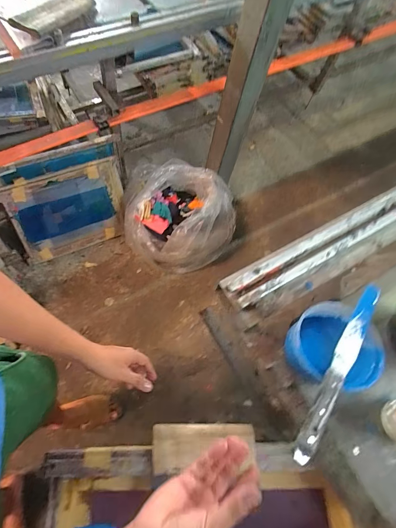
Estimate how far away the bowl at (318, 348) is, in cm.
48.8
